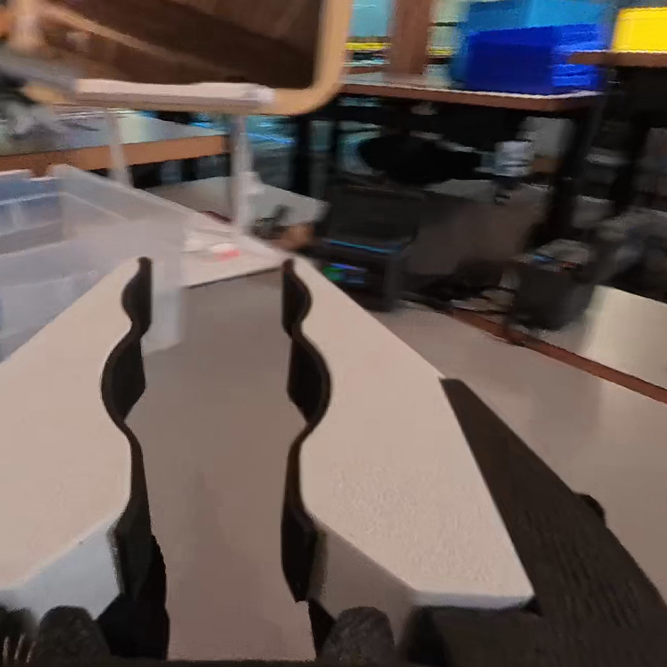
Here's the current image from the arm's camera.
the spot at pixel (320, 172) distance from viewpoint: 2.85 m
line length the spot at pixel (320, 172) to the spot at pixel (391, 524): 2.90 m
distance camera to the spot at pixel (492, 131): 1.87 m
depth to the spot at pixel (48, 634): 0.06 m
proximity winner the spot at pixel (371, 163) vs the spot at pixel (480, 591): the spot at pixel (480, 591)
